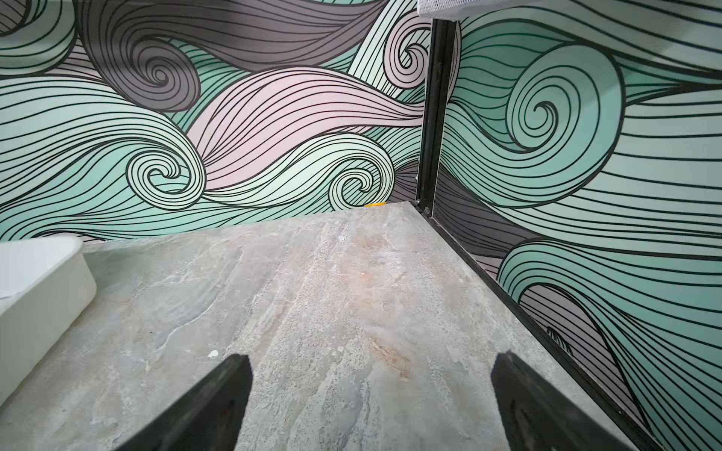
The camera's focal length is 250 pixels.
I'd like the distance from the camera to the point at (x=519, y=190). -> 33.5 centimetres
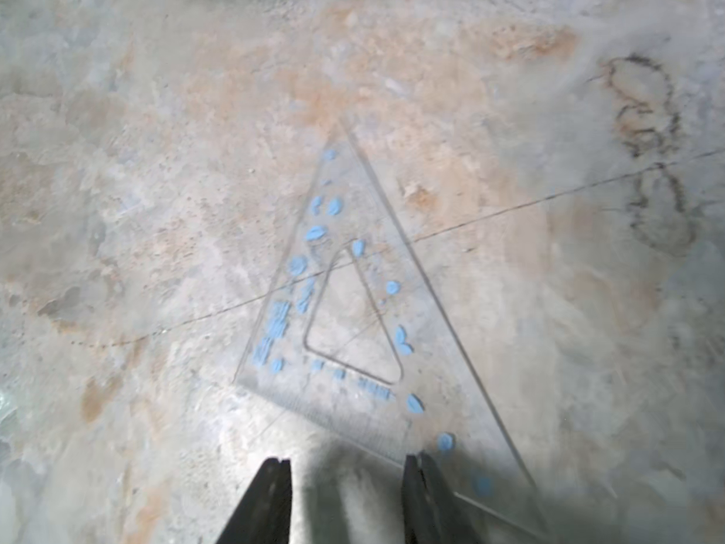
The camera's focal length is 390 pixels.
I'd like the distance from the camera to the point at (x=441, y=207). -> 11.6 centimetres
